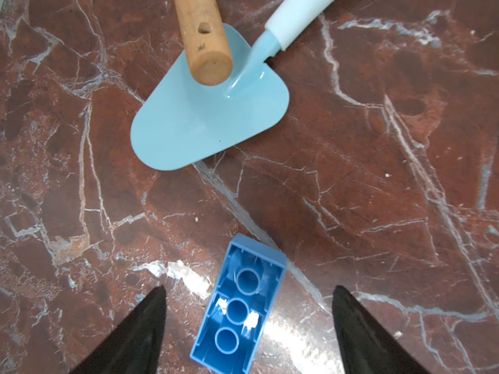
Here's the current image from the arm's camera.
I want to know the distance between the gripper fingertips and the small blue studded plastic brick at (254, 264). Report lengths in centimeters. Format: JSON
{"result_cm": 2.6}
